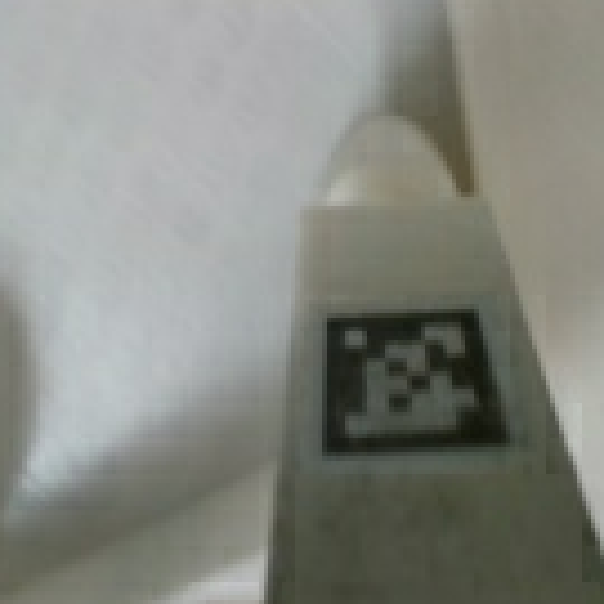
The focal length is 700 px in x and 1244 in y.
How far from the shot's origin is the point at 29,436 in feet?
0.541

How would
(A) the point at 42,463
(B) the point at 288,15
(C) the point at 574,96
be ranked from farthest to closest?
(A) the point at 42,463 > (B) the point at 288,15 > (C) the point at 574,96

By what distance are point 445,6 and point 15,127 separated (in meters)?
0.090

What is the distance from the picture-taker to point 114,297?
15.7 cm

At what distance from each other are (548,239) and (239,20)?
66 millimetres

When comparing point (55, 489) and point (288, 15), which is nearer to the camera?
point (288, 15)

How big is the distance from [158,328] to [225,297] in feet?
0.050

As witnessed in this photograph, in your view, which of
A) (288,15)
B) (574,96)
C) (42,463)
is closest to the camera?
(574,96)

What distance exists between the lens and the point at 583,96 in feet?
0.372

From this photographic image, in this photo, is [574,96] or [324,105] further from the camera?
[324,105]

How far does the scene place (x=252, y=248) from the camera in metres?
0.152

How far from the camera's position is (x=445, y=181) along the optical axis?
14.1 cm

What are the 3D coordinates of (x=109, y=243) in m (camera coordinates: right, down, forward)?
(-0.041, -0.007, 0.156)

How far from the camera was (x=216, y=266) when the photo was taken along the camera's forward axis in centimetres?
15.4

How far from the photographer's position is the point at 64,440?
0.539 feet

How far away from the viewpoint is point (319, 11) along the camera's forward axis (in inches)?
5.61

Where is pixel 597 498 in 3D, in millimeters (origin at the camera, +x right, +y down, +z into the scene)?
(54, 20, 125)

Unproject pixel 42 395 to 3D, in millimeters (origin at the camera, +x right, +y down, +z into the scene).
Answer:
(-57, 12, 163)

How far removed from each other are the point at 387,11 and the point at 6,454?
3.97 inches

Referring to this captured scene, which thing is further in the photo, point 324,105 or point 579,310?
point 324,105

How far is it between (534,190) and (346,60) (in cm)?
4.4

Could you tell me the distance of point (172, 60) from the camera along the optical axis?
148 mm
